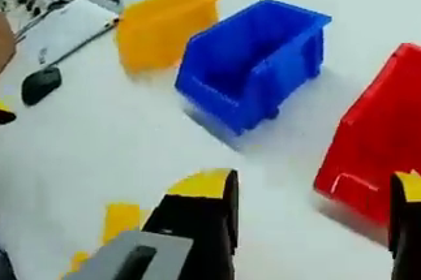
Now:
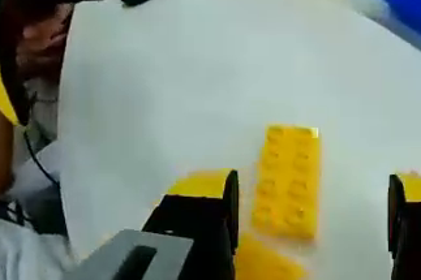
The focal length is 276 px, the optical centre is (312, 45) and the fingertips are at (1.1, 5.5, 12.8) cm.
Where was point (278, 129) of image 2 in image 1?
[115, 206]
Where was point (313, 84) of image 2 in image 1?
[138, 172]
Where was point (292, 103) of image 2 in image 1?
[125, 187]
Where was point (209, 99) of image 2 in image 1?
[78, 186]
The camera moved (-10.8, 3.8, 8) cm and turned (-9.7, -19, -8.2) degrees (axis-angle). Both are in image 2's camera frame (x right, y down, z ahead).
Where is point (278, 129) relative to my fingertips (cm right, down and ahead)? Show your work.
In image 1: (115, 206)
Lens distortion: too large to triangulate
Depth ≈ 15.3 cm
Right of the camera ≈ -2.0 cm
Down from the camera ≈ 4.9 cm
From the fingertips = (right, down, depth) - fingertips = (-2.0, 4.9, 15.3) - (1.1, 5.5, 12.8) = (-3.1, -0.6, 2.5) cm
Between the fingers? no
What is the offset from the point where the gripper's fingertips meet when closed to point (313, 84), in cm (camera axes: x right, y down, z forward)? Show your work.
In image 1: (138, 172)
Lens distortion: too large to triangulate
Depth ≈ 20.5 cm
Right of the camera = (x - centre x) · depth / focal length = (313 - 312) · 20.5 / 276 = 0.1 cm
Down from the camera = (y - centre y) · depth / focal length = (84 - 45) · 20.5 / 276 = 2.9 cm
From the fingertips = (right, down, depth) - fingertips = (0.1, 2.9, 20.5) - (1.1, 5.5, 12.8) = (-1.0, -2.6, 7.7) cm
Between the fingers? no
